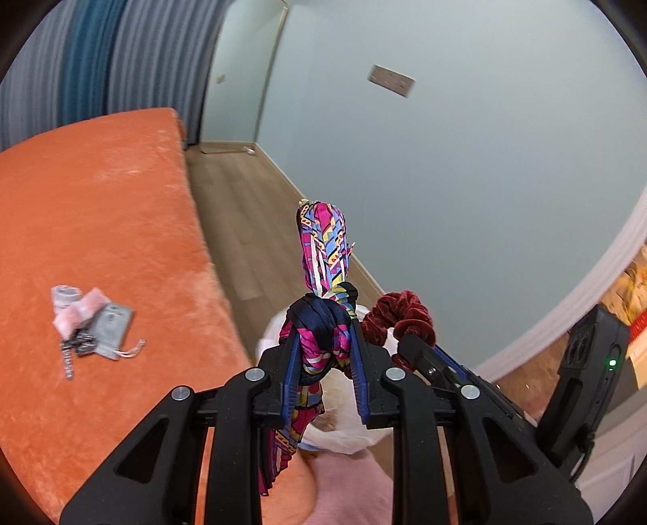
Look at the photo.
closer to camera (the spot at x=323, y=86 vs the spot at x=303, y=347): the spot at x=303, y=347
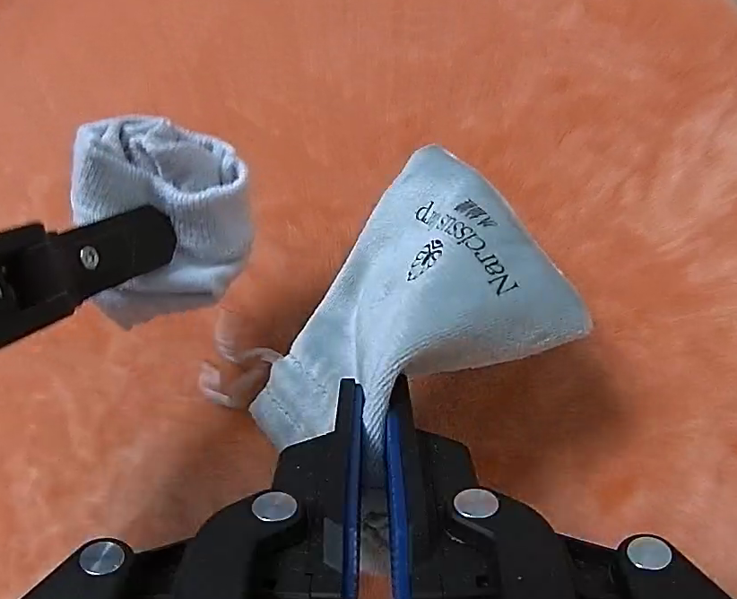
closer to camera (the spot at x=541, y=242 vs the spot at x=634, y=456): the spot at x=634, y=456
